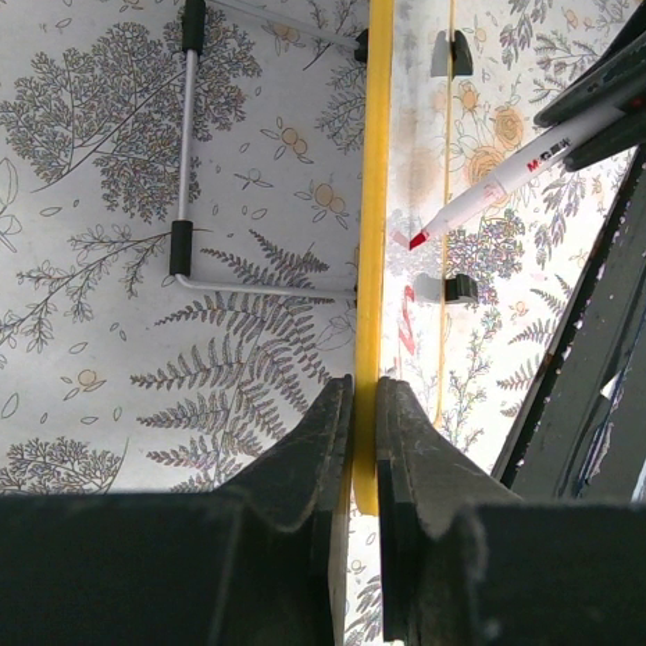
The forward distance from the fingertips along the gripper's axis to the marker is 8 centimetres.
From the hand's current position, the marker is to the right.
